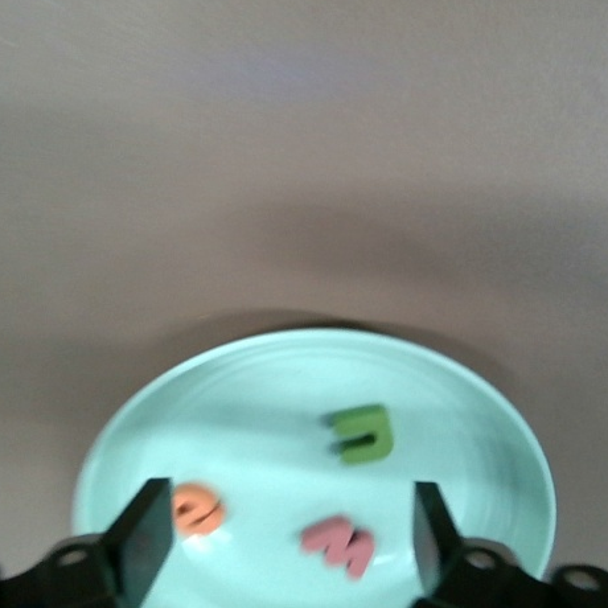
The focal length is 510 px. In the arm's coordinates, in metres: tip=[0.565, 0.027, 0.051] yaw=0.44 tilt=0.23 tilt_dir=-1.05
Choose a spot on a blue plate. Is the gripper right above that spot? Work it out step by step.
Blue plate: pixel (234, 419)
Where the gripper would land: (300, 414)
Gap right in the image ≈ -0.027 m
Gap up in the image ≈ -0.002 m
Image right, in the arm's axes = (cos(yaw), sin(yaw)) = (cos(0.44), sin(0.44)) = (0.905, 0.426)
Image up, in the arm's axes = (-sin(yaw), cos(yaw)) = (-0.426, 0.905)
Move = gap right × image right + gap up × image up = -0.027 × (0.905, 0.426) + (-0.002) × (-0.426, 0.905) = (-0.024, -0.013) m
New position = tip + move = (0.565, 0.027) + (-0.024, -0.013) = (0.541, 0.014) m
Distance to move = √((-0.024)² + (-0.013)²) = 0.027 m
Lined up (within 0.02 m)? 0.027 ≥ 0.02, so no
